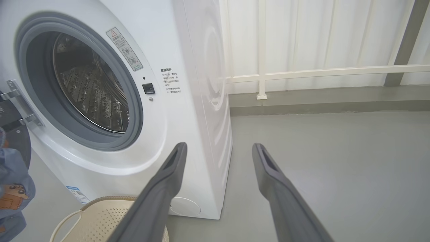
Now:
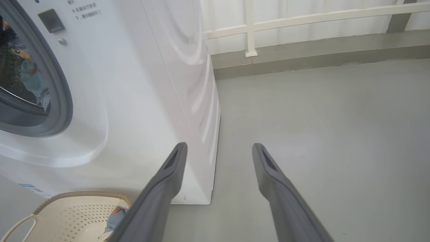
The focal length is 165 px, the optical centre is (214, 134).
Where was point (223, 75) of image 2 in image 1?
[237, 113]
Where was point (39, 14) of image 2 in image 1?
[142, 85]
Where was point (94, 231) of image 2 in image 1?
hidden
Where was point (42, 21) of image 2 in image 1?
[143, 88]
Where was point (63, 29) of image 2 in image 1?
[154, 93]
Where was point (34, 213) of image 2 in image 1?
[81, 209]
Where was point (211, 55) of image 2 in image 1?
[229, 95]
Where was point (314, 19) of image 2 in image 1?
[317, 74]
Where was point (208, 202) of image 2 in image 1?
[218, 217]
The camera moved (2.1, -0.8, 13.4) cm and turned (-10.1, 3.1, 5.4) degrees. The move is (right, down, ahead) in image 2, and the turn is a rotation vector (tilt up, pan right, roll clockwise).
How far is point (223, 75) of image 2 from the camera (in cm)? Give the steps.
Match in image 1: (237, 113)
Lens distortion: small
Without the rotation = (237, 113) rotated by (10.1, -3.1, -5.4) degrees = (225, 81)
Disparity in y = 81 - 75 = 6 px, too small to triangulate
Depth by eye: about 102.8 cm
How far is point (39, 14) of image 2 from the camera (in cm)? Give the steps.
Match in image 1: (142, 85)
Lens distortion: too large to triangulate
Depth by eye: about 17.2 cm
